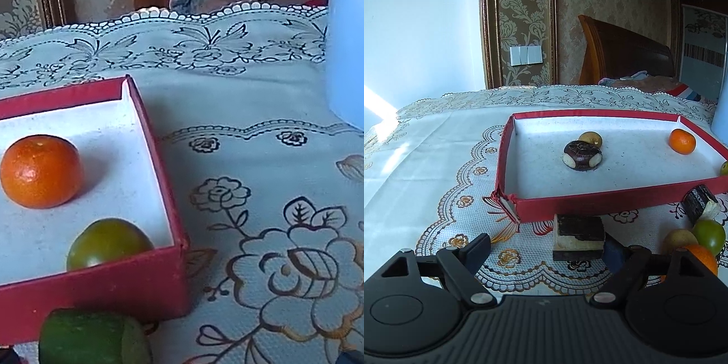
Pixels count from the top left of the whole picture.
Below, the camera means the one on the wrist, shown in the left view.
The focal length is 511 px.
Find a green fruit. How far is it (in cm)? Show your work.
Position in the image: (108, 243)
Opposite edges: (70, 250), (142, 232)
Apparent span = √((142 − 70)² + (250 − 232)²) = 74 px
True span ≈ 2.8 cm
Distance from the camera = focal length × true span / apparent span = 511 × 2.8 / 74 = 19.3 cm
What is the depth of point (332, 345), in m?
0.176
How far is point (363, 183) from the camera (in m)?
0.256
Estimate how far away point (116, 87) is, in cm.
32.4
